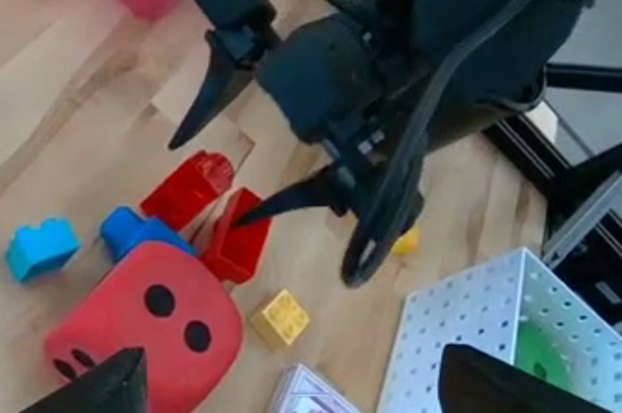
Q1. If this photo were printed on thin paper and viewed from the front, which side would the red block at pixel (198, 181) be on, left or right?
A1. left

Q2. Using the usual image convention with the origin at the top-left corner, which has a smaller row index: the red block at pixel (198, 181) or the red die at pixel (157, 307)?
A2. the red block

